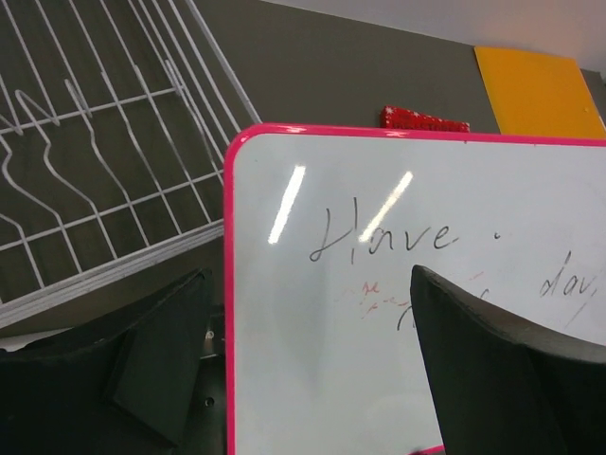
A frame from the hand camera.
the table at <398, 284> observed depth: 276 millimetres
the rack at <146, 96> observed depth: 411 millimetres
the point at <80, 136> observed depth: 376 millimetres
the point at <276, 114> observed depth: 460 millimetres
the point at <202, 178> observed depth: 399 millimetres
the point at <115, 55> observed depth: 416 millimetres
